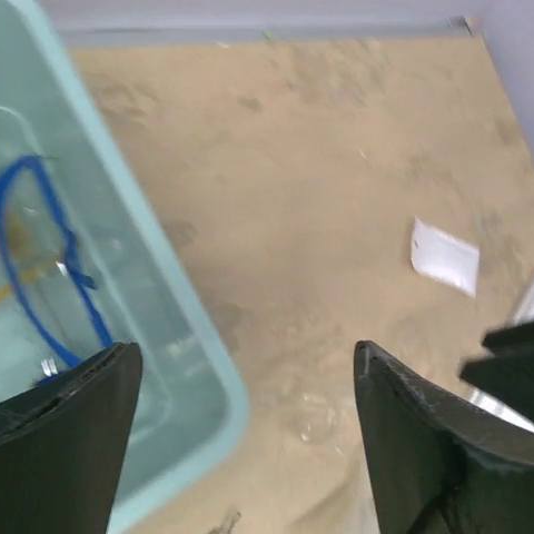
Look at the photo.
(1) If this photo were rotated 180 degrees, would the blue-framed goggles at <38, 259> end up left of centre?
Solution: no
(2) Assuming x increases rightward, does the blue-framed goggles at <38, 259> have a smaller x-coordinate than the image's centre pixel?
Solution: yes
